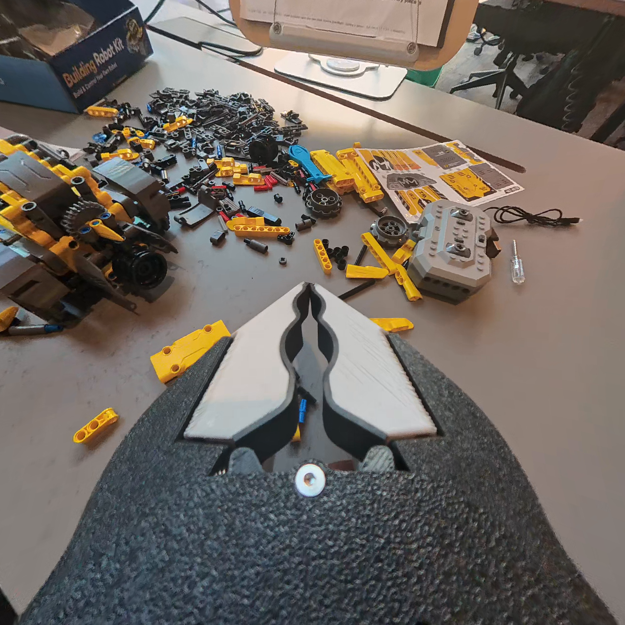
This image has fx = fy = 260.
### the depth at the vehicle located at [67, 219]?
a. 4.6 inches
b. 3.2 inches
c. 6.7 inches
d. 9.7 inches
c. 6.7 inches

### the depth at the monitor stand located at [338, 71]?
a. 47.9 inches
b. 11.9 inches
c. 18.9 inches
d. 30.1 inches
c. 18.9 inches

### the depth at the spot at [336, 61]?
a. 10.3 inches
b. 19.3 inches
b. 19.3 inches

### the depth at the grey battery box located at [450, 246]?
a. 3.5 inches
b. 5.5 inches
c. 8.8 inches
c. 8.8 inches

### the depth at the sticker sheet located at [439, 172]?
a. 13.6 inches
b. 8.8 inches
a. 13.6 inches

